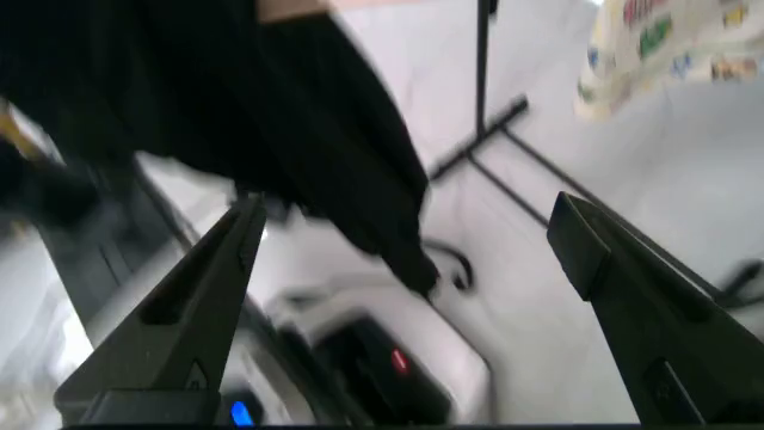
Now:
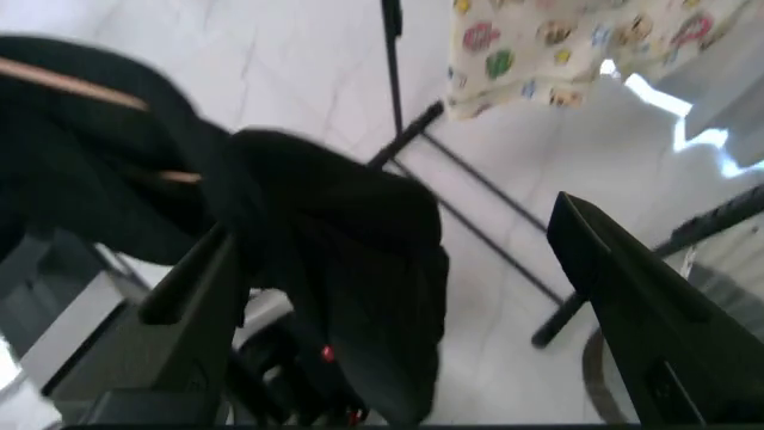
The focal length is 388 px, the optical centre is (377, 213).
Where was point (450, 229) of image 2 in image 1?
[534, 237]
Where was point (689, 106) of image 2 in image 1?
out of view
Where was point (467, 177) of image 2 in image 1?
[554, 180]
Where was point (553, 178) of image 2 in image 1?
[658, 185]
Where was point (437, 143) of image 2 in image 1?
[520, 143]
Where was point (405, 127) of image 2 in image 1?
[487, 123]
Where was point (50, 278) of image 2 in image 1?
[125, 249]
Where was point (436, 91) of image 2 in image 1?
[520, 86]
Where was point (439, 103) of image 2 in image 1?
[523, 98]
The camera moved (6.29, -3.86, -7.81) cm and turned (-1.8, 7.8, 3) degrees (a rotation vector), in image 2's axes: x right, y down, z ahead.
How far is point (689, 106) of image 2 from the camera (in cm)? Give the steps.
Match in image 1: out of view, so can't triangulate
Depth: about 118.7 cm
